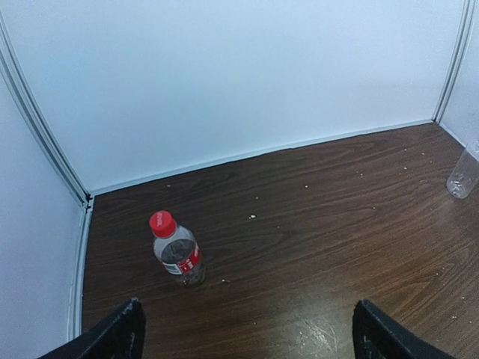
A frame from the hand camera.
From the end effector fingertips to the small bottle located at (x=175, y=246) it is 24.4 cm.
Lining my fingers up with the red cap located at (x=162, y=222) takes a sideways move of 10.5 cm to the left.
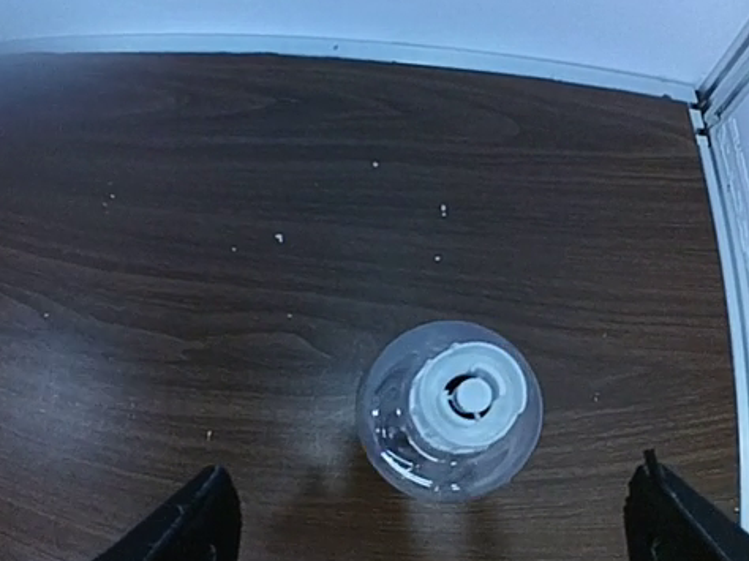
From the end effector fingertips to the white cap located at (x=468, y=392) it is 5.1 cm.
